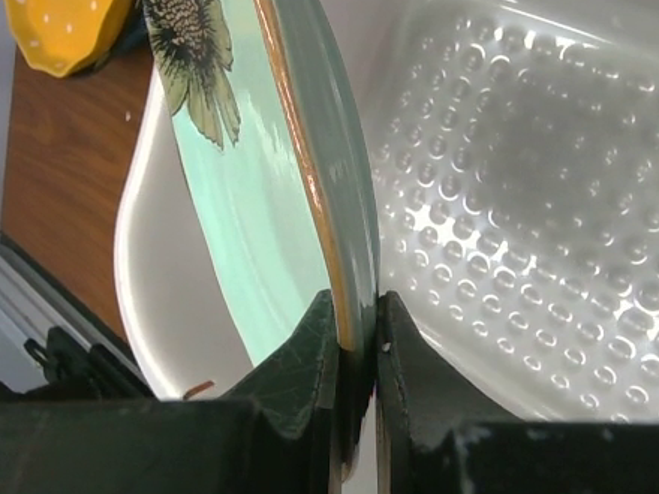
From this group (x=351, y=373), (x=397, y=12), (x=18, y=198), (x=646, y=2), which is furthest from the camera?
(x=18, y=198)

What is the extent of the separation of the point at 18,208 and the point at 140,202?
1.559ft

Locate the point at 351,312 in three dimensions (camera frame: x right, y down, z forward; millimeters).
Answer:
(4, 12, 110)

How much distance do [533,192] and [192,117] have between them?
0.187m

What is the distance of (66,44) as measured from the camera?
493mm

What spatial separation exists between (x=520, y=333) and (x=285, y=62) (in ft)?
0.894

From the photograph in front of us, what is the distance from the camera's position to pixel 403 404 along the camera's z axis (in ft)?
0.249

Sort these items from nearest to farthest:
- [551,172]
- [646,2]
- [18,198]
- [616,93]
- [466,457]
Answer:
[466,457]
[646,2]
[616,93]
[551,172]
[18,198]

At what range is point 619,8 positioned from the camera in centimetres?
27.0

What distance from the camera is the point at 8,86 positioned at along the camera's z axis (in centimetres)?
70.6

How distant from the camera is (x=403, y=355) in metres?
0.096

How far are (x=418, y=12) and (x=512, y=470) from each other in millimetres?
356

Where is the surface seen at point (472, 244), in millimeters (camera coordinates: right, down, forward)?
(85, -1, 347)

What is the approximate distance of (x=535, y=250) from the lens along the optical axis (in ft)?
1.064

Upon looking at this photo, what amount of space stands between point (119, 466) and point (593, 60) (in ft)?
1.033

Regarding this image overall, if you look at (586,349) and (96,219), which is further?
(96,219)

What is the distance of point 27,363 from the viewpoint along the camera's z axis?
2.409ft

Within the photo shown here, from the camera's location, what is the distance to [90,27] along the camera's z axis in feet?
1.534

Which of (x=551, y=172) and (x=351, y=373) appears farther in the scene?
(x=551, y=172)

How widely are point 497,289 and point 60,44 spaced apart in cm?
41.1

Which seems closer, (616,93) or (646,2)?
(646,2)

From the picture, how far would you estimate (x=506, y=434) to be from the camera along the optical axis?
0.033 m

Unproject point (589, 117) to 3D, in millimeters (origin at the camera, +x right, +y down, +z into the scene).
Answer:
(135, -67, 296)
